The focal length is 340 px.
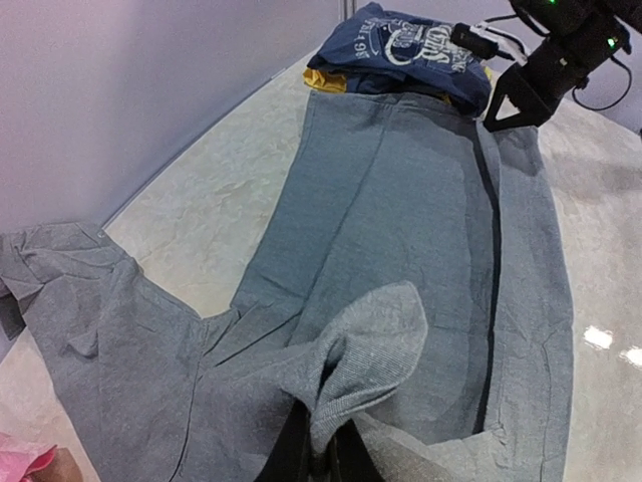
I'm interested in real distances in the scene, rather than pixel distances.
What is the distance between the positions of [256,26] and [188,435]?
0.578 metres

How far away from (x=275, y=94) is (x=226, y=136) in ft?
0.406

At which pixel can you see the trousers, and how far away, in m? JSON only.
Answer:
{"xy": [401, 222], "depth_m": 0.350}

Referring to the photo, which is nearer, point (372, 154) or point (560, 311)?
point (560, 311)

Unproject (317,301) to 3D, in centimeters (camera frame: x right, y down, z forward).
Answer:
(-0.1, 5.9, 30.4)

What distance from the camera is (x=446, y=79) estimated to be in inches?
15.01

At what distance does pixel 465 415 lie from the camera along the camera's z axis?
230mm

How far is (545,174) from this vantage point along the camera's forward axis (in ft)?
1.266

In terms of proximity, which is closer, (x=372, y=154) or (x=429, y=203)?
(x=429, y=203)

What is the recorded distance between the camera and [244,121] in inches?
19.16

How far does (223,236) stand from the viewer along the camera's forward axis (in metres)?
0.358

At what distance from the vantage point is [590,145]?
0.435 metres

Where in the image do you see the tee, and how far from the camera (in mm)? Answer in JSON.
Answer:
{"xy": [401, 45], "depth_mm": 411}

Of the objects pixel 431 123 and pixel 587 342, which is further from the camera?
pixel 431 123

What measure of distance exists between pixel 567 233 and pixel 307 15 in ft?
1.991

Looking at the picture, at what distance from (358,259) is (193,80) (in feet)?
1.149

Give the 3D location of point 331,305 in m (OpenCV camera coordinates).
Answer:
(0.012, 0.062, 0.300)

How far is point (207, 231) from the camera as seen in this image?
36.4 centimetres

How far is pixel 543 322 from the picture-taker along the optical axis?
0.881ft
